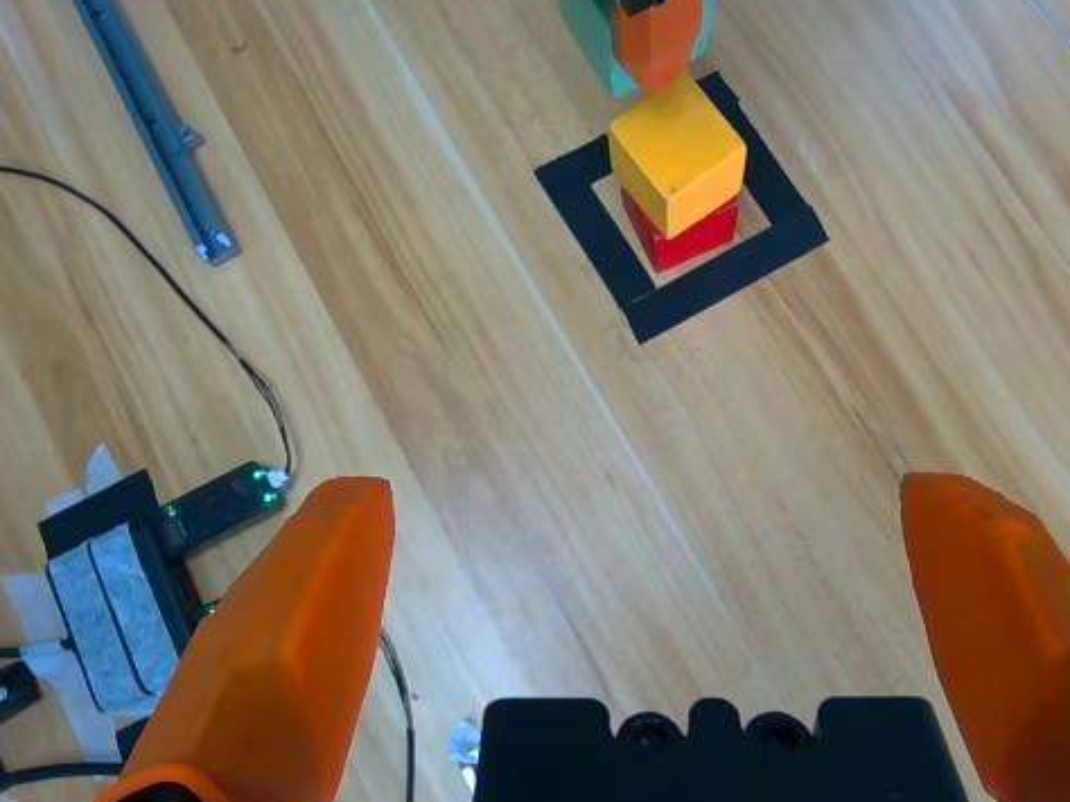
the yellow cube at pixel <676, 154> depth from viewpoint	34 cm
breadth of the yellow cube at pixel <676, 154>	5 cm
